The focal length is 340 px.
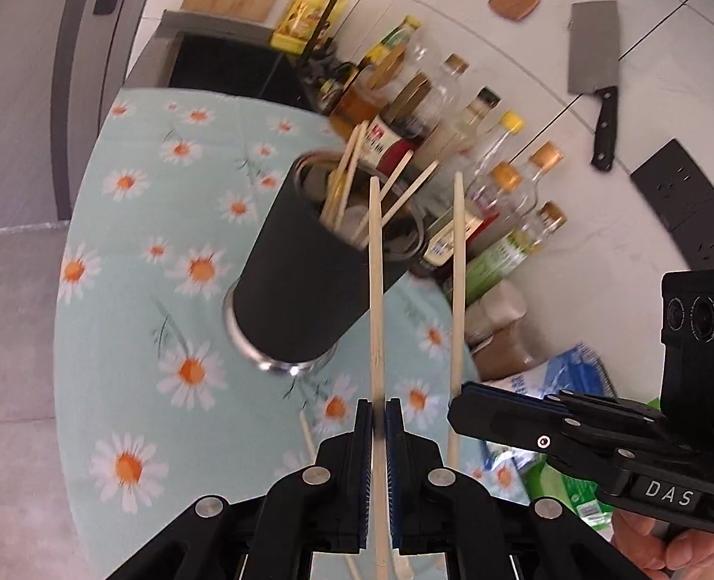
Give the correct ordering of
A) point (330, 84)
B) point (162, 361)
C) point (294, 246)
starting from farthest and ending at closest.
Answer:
point (330, 84), point (162, 361), point (294, 246)

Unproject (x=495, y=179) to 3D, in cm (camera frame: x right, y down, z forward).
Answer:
(16.0, -13.4, 36.8)

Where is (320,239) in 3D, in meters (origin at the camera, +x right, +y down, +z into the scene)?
(-0.021, -0.029, 0.193)

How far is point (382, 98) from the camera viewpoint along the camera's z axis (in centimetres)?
55.5

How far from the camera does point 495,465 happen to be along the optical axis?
1.160 feet

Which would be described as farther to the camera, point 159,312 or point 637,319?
point 637,319

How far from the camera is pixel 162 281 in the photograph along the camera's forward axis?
0.948 ft

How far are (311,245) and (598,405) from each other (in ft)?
0.600

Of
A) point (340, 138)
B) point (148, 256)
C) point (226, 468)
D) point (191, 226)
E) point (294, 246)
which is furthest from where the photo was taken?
point (340, 138)

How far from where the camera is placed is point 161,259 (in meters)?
0.300

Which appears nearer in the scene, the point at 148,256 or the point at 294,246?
the point at 294,246

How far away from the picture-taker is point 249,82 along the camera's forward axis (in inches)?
33.67

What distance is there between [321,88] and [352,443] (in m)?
0.828

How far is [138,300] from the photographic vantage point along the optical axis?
0.266 meters

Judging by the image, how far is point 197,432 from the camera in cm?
23.3

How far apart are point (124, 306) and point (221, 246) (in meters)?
0.124

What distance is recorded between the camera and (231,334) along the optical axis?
0.295 meters

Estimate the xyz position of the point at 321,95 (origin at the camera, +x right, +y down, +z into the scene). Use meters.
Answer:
(-0.087, -0.449, 0.701)

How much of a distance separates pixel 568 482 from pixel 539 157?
1.364 ft

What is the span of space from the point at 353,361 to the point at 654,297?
0.364 m

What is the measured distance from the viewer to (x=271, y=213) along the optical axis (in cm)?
22.2

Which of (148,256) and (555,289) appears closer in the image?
(148,256)

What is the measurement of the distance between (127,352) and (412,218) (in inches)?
10.06
